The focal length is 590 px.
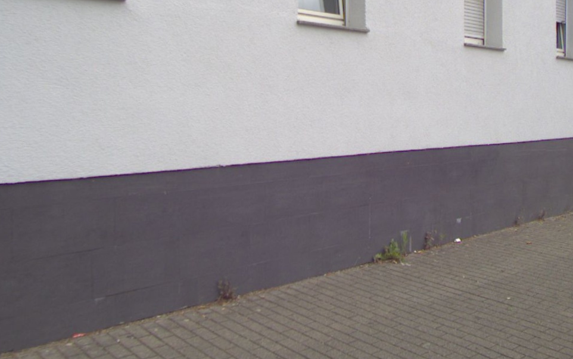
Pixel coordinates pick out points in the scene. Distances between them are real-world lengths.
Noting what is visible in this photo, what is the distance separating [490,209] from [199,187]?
384 centimetres

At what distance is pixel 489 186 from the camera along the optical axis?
667 centimetres

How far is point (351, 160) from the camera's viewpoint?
519 cm

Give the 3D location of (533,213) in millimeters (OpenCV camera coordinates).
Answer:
(3132, 422, 7370)

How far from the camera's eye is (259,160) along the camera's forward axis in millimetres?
4596

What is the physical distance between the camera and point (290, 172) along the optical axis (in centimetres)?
478

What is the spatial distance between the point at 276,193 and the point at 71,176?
158cm

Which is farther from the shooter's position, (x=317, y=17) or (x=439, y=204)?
(x=439, y=204)

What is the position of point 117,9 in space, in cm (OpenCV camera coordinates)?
(-109, -106, 381)

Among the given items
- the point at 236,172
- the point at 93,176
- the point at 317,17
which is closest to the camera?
the point at 93,176

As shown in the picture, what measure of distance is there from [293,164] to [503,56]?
11.2 ft

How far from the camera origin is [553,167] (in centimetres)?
768

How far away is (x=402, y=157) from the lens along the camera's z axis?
5660mm

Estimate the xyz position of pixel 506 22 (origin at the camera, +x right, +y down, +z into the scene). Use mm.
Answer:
(2615, -1784, 6730)

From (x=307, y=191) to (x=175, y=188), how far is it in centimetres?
120

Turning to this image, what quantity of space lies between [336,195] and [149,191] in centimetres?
173

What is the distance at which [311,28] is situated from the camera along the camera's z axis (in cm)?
482

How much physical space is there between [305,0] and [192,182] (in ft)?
8.31

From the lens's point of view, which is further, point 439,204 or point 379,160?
point 439,204

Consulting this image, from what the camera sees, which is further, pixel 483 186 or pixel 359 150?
pixel 483 186

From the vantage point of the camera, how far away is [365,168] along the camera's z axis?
5314mm

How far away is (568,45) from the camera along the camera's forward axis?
8.22m

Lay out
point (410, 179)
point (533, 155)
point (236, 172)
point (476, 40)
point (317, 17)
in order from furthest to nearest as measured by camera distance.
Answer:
point (533, 155) > point (476, 40) > point (410, 179) > point (317, 17) > point (236, 172)
